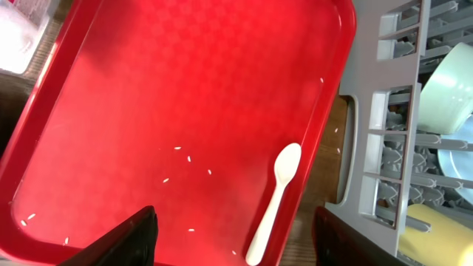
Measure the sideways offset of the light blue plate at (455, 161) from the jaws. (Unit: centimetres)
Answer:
34 right
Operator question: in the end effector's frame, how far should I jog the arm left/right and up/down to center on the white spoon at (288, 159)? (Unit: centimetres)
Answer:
7 right; 9 down
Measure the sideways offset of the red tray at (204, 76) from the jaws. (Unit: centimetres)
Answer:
4 left
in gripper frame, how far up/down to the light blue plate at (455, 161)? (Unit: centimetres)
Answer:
13 down
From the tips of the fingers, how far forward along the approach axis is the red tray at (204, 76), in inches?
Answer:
8
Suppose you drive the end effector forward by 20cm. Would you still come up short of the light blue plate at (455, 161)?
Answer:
yes
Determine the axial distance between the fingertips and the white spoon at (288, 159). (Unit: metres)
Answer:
0.19
